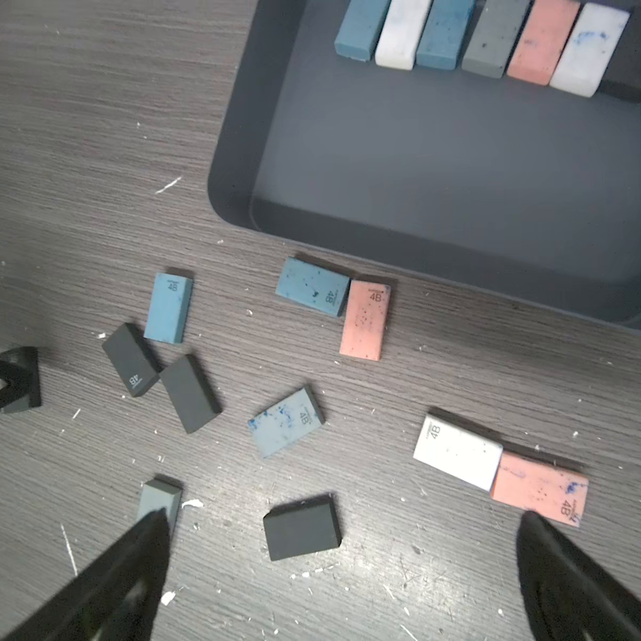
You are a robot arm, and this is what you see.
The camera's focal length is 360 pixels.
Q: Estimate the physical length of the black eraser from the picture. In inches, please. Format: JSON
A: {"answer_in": 1.9}
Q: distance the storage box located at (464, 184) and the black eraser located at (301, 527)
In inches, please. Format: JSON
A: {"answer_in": 8.7}
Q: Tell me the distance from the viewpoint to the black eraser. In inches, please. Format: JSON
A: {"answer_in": 8.6}
